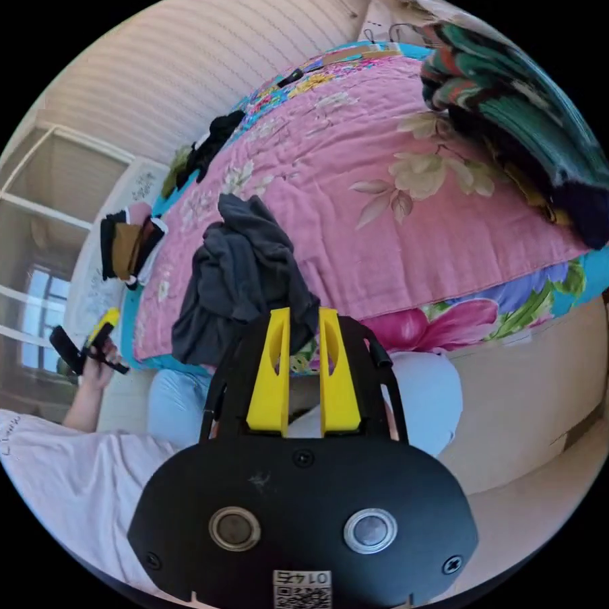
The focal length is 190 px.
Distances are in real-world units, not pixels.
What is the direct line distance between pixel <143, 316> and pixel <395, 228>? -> about 86.0 cm
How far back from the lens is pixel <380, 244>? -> about 18.9 cm
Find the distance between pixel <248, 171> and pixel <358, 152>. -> about 29.9 cm
